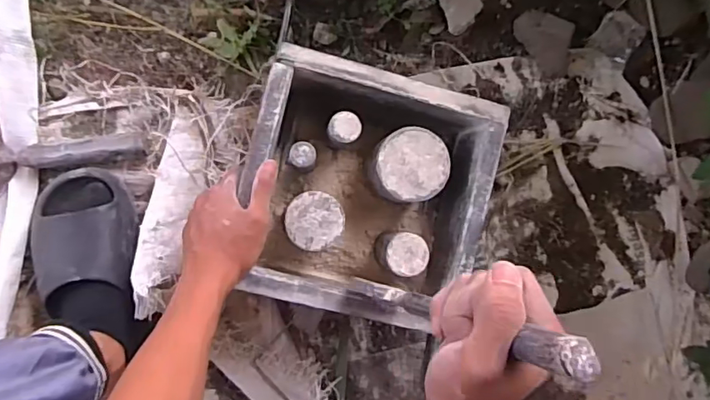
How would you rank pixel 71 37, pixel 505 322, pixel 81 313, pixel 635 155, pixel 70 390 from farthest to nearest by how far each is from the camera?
pixel 635 155 → pixel 71 37 → pixel 81 313 → pixel 70 390 → pixel 505 322

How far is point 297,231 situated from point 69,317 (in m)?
0.259

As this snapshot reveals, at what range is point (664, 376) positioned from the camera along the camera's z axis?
67.8cm

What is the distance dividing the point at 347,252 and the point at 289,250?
0.064m

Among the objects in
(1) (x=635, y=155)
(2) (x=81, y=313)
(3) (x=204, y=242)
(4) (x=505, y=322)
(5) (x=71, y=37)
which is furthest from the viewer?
(1) (x=635, y=155)

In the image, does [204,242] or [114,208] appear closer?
[204,242]

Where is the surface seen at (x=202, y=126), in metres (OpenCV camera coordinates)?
(-0.174, -0.084, 0.608)

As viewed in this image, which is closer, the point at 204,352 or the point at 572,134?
the point at 204,352

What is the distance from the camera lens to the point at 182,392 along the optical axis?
1.102ft

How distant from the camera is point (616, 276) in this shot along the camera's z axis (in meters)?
0.700

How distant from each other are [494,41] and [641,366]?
0.454 meters

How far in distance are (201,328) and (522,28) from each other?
51.1 centimetres

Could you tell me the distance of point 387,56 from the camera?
2.190ft

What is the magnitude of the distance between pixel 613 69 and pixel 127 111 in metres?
0.598

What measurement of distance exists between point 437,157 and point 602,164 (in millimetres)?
281

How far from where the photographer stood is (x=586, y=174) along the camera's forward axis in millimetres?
691

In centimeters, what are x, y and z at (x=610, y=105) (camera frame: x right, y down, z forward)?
(32.6, -12.1, 67.9)

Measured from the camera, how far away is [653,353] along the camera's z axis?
683 millimetres

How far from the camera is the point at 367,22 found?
0.664 metres

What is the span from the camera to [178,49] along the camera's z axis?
625 mm

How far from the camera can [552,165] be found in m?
0.687

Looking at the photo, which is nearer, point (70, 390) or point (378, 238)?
point (70, 390)

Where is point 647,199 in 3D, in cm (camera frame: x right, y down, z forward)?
(38.4, -0.1, 70.1)
